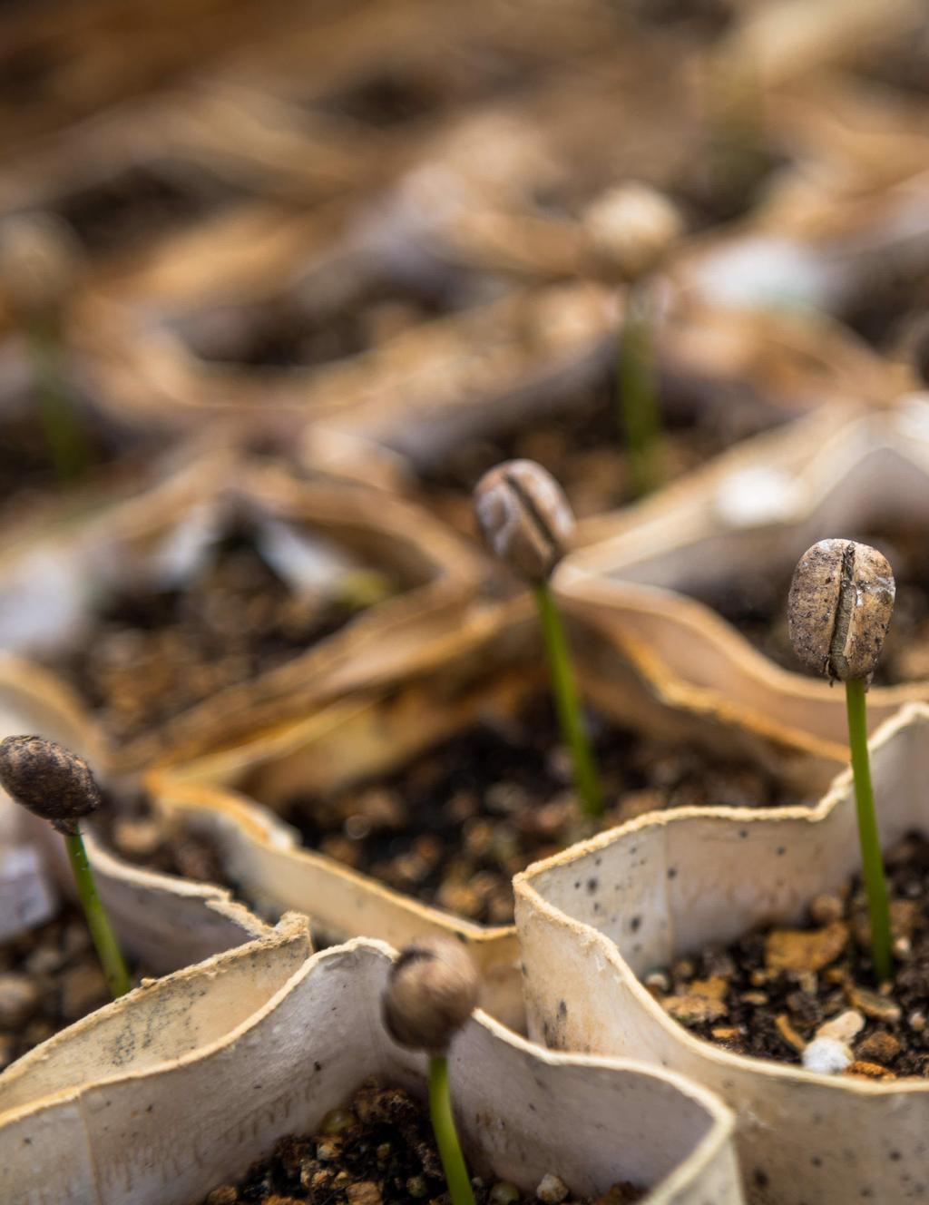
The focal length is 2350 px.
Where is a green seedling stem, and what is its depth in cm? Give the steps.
Location: (869, 830)
Edge pixels: (852, 679), (884, 980)
Span in the image = sqrt((884 - 852)^2 + (980 - 679)^2) = 303 px
Real span: about 2.6 cm
Distance from the camera = focal length * real span / span in the image = 2350 * 2.6 / 303 = 20.2 cm
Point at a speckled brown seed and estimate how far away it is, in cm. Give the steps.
Location: (840, 607)
Edge pixels: (836, 677), (845, 540)
Span in the image = sqrt((845 - 836)^2 + (677 - 540)^2) = 137 px
Real span: about 1.1 cm
Distance from the camera = focal length * real span / span in the image = 2350 * 1.1 / 137 = 18.9 cm
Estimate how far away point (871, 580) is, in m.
0.184
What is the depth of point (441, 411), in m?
0.292
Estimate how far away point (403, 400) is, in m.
0.293
